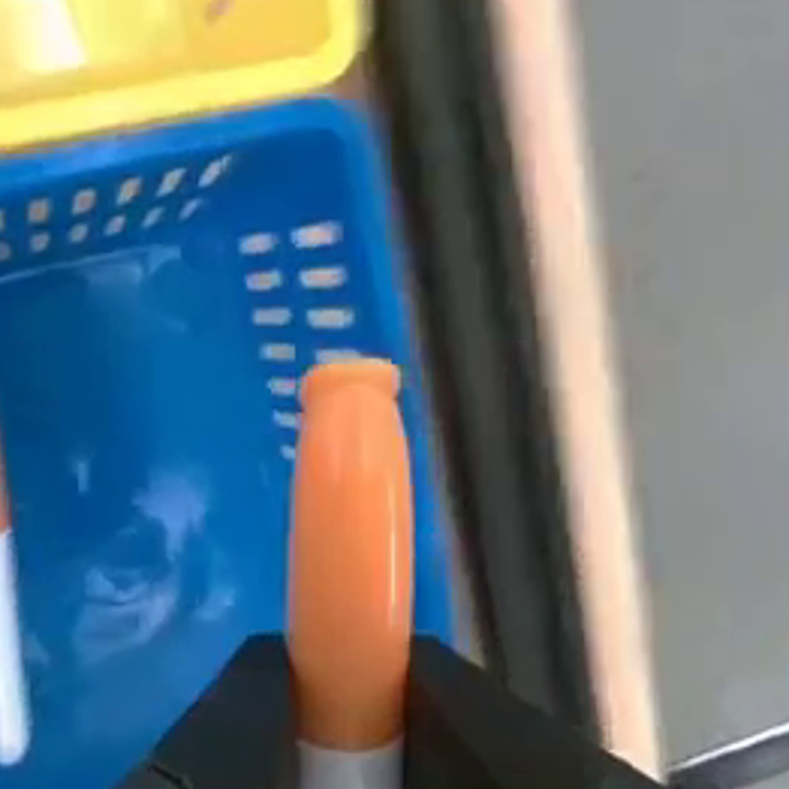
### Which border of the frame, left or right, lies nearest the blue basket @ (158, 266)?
Left

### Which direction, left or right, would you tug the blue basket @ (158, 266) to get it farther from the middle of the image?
Left

